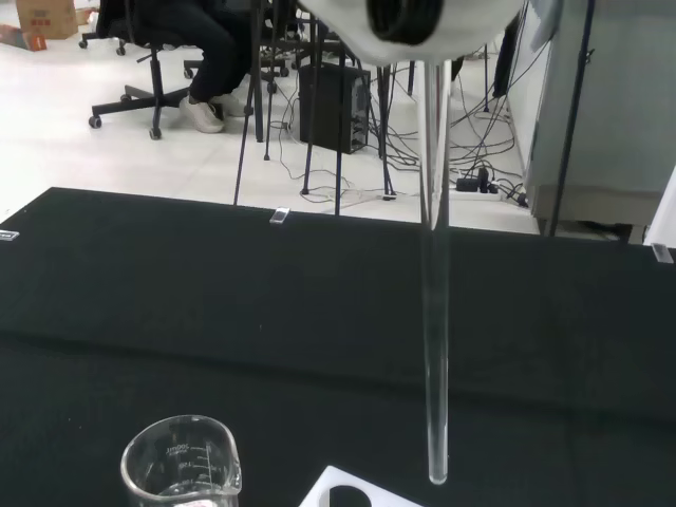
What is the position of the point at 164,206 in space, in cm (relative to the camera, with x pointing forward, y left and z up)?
(89.8, 24.6, 6.7)

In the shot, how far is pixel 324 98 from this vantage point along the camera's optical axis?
290.8 cm

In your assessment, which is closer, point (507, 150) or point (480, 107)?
point (507, 150)

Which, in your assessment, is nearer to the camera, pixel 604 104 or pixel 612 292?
pixel 612 292

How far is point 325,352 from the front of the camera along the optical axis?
24.93 inches

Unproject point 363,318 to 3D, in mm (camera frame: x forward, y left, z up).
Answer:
(683, -24, -68)

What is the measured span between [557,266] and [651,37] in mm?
1507

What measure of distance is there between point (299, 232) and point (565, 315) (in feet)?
1.128

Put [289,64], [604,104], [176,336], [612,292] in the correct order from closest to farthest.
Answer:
[176,336]
[612,292]
[604,104]
[289,64]

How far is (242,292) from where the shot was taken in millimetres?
720

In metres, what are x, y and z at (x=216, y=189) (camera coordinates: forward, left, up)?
(2.693, 0.522, 0.271)

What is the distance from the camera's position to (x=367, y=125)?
3109mm

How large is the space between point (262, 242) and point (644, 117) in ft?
5.613

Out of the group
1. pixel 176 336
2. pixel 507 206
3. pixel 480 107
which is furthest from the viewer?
pixel 480 107

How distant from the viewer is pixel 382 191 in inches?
107.72

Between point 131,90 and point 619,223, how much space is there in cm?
252.9

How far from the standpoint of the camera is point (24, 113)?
339.1cm

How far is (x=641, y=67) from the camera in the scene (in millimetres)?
2009

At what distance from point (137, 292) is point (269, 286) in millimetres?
144

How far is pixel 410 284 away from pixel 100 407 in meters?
0.353

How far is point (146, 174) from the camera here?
109.90 inches

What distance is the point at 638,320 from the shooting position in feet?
2.280

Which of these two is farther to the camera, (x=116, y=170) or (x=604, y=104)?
(x=116, y=170)
